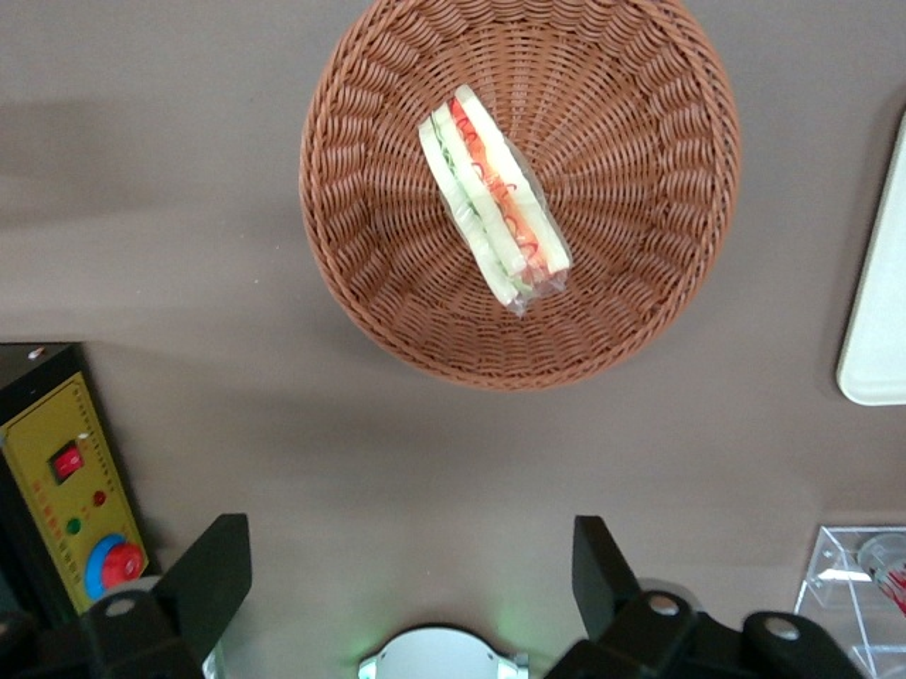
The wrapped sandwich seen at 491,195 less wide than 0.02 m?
No

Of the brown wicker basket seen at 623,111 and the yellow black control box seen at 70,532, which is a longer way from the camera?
The yellow black control box

